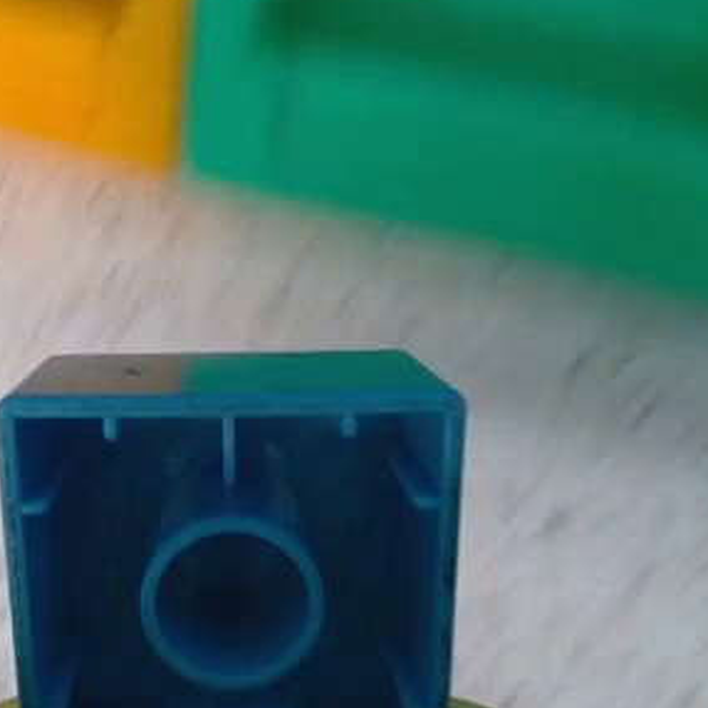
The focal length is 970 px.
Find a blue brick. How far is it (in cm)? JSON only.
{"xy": [233, 521], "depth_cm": 6.9}
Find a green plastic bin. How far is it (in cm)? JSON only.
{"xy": [674, 38], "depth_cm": 19.5}
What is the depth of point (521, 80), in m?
0.20
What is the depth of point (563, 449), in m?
0.19
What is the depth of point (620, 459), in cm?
19.3
